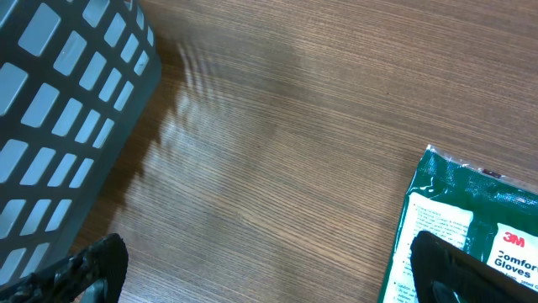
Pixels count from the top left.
> Where the packet at (467,204) is the reference, is the grey basket at (81,62) right or left of it in the photo?
left
> For moving the packet at (467,204) to the grey basket at (81,62), state the direction in the image: up or down.
up
